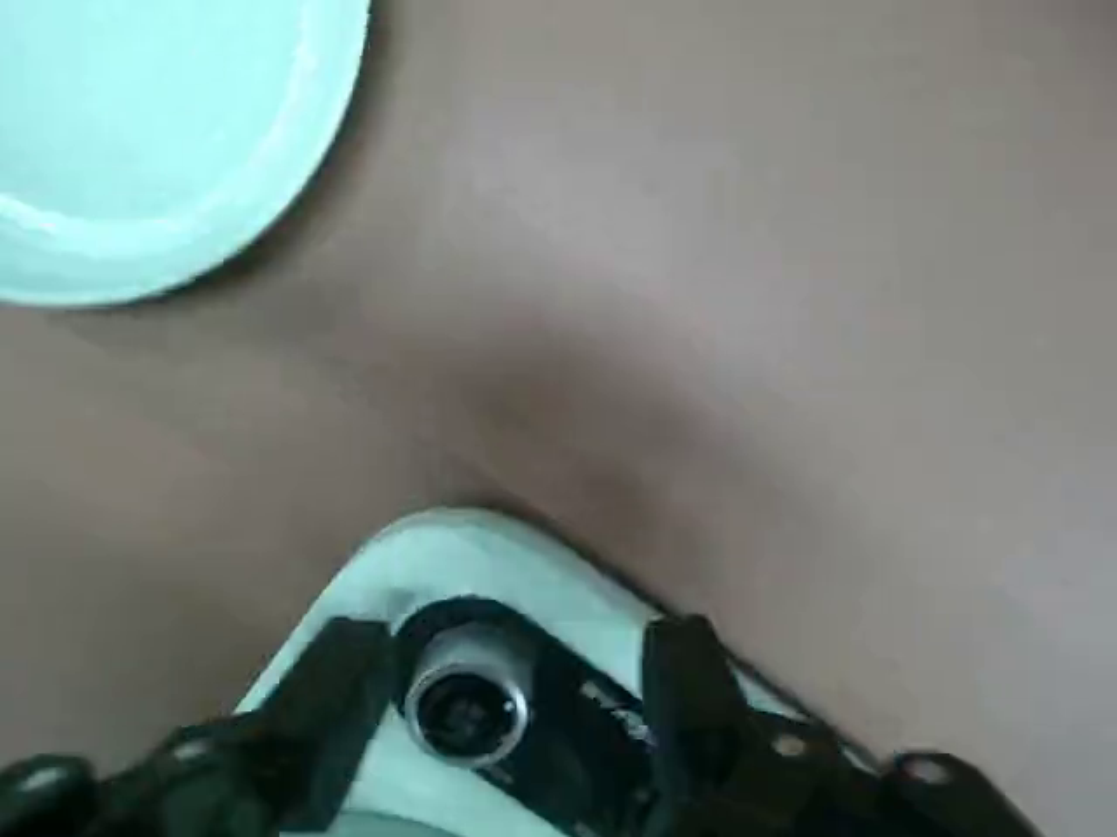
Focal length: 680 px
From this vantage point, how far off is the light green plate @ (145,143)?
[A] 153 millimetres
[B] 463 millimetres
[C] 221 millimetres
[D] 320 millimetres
[C]
